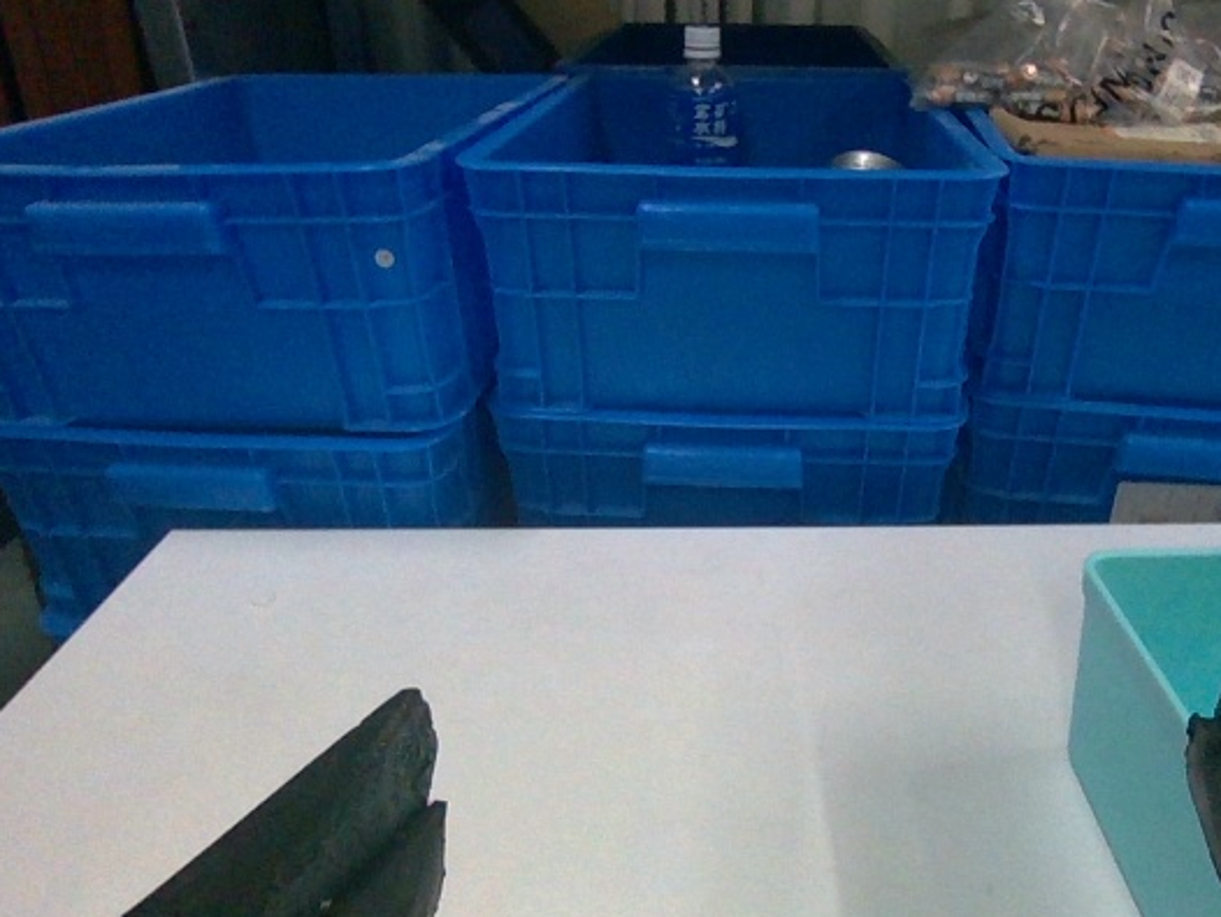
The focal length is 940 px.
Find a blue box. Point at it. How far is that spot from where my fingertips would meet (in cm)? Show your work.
Where the fingertips would meet: at (825, 706), depth ≈ 10.0 cm
Blue box: at (792, 286), depth ≈ 56.0 cm
Forward = object depth − fingertip depth = 56.0 − 10.0 = 46.0 cm
Right of the fingertips ≈ 2.0 cm
Down from the fingertips ≈ -14.6 cm
Distance = √(forward² + right² + down²) = √(46.0² + 2.0² + (-14.6)²) = 48.3 cm
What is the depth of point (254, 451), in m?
0.571
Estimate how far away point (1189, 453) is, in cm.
63.4
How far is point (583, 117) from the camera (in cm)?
82.6
